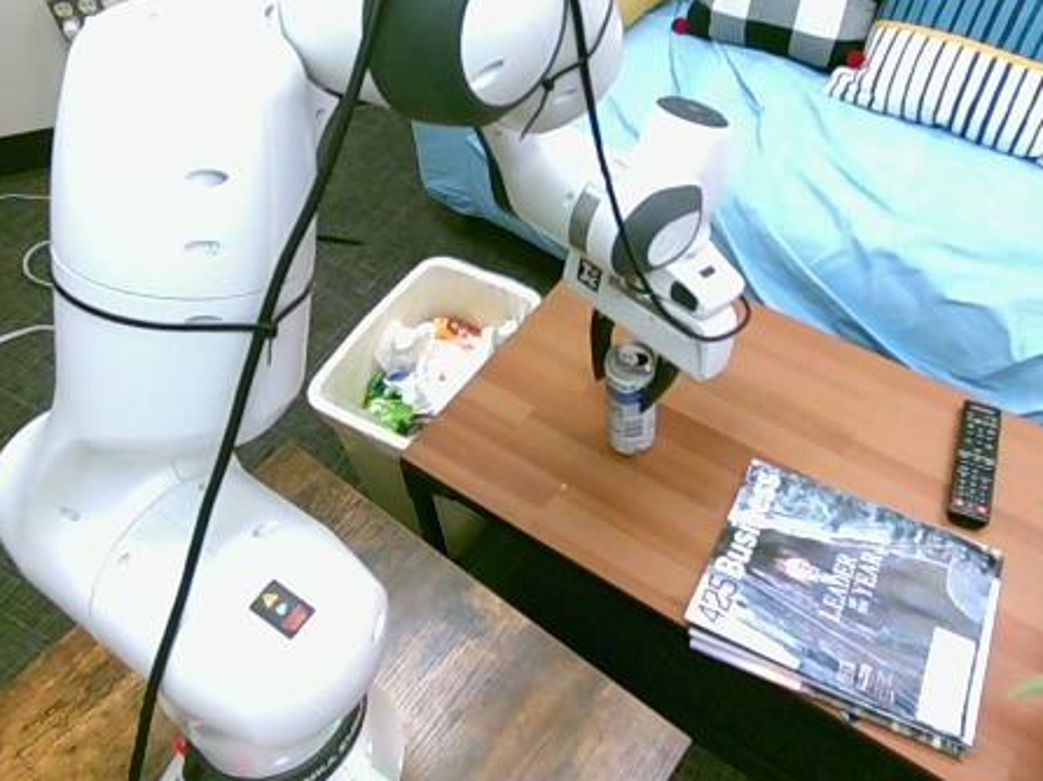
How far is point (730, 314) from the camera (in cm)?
88.4
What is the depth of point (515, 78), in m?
0.387
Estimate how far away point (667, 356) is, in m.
0.935
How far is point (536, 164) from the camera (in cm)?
78.5
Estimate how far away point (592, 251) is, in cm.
77.5
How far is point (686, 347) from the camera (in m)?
0.901
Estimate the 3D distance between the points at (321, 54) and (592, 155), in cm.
39.7
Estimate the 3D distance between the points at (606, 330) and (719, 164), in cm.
25.0
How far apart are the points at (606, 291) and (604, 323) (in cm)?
4.7
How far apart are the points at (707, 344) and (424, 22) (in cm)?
56.2
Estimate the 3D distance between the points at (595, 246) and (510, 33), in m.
0.402
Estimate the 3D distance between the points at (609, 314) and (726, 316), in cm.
14.5
